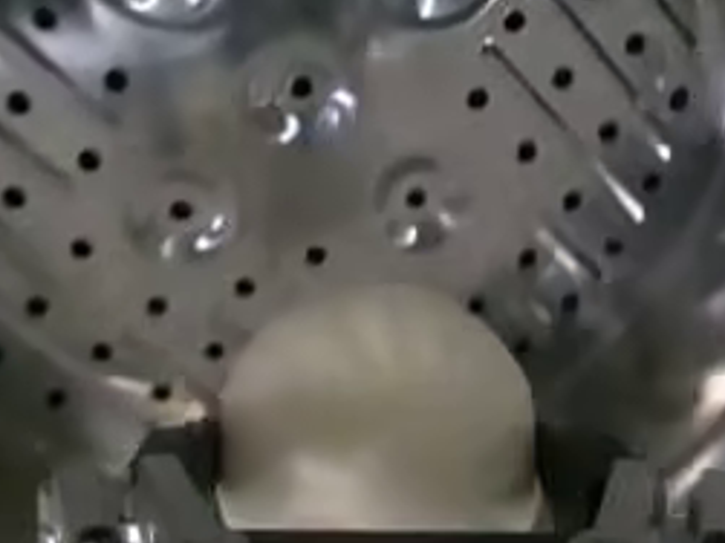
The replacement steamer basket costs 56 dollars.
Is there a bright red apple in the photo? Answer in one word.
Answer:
No
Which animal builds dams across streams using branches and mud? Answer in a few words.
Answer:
The beaver
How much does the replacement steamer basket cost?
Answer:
56 dollars
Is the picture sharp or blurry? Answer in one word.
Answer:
Blurry
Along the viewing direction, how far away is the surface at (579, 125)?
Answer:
29.2 centimeters
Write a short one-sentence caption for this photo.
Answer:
A smooth, pale rounded item sits close to the camera in front of a shiny metal surface dotted with holes.
